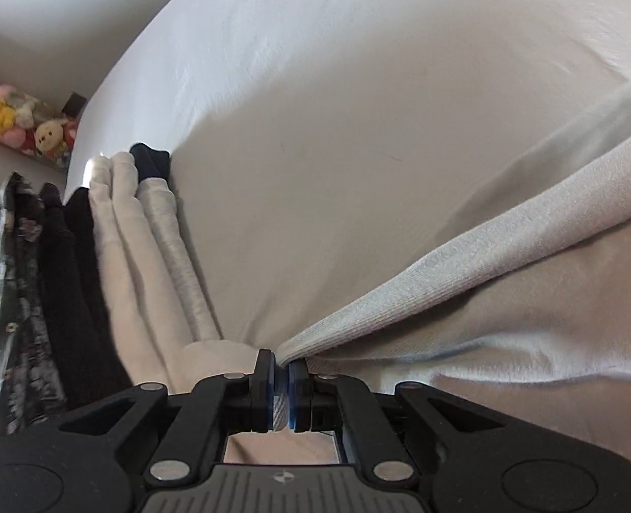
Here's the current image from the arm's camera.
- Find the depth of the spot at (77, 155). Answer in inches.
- The depth is 27.3 inches.
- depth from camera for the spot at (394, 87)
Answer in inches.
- 10.2 inches or so.
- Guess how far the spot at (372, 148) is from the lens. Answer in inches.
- Somewhere near 10.0 inches.
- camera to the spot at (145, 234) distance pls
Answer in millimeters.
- I'd estimate 286 millimeters.
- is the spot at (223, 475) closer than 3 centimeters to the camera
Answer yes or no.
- no
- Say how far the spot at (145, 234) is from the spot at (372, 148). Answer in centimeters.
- About 18.9 centimeters apart.
